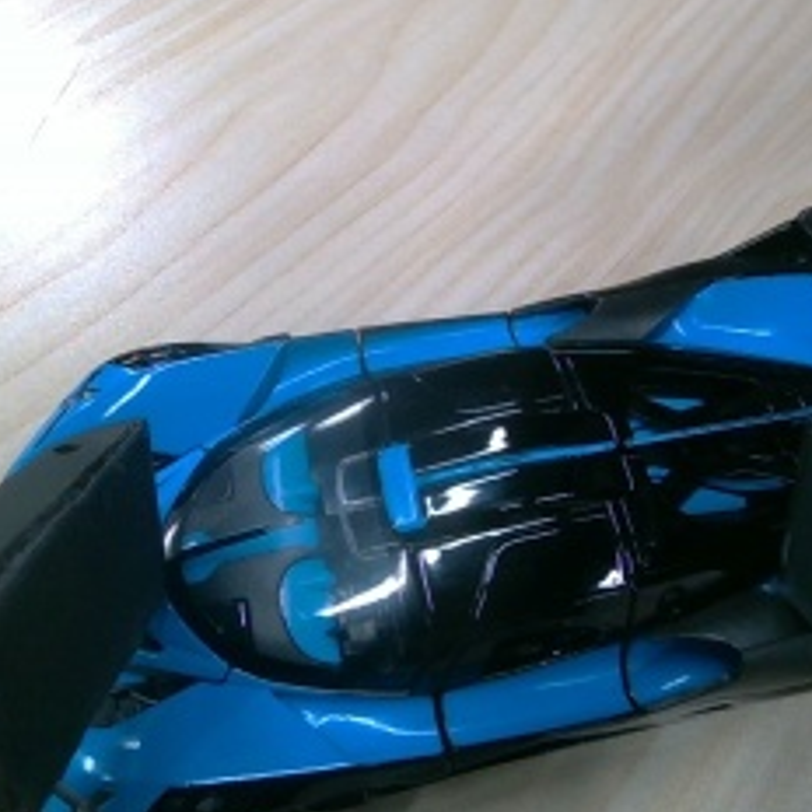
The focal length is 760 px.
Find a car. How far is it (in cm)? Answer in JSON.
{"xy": [474, 495], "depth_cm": 9.4}
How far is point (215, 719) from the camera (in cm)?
9.0
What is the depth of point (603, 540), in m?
0.093
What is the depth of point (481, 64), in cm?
18.8
